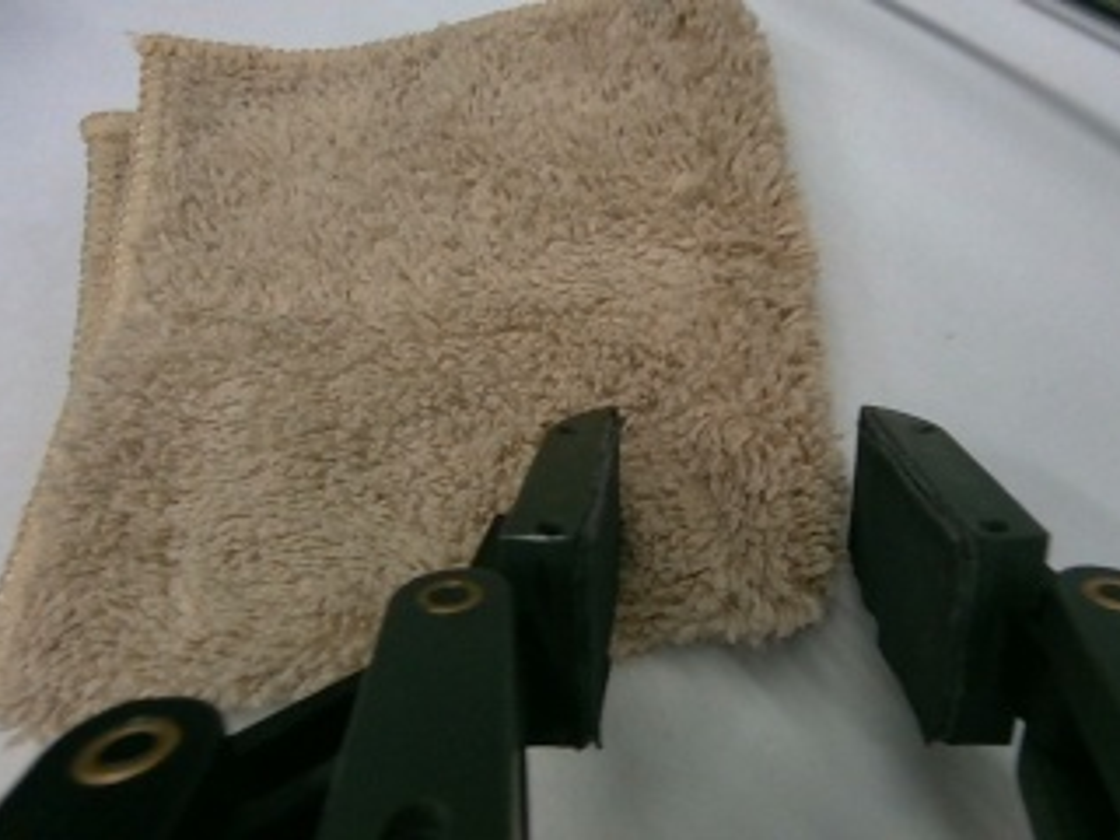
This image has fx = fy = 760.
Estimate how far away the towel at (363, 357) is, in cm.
12.3
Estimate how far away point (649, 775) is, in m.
0.10
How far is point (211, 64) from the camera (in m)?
0.17
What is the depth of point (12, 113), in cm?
18.9
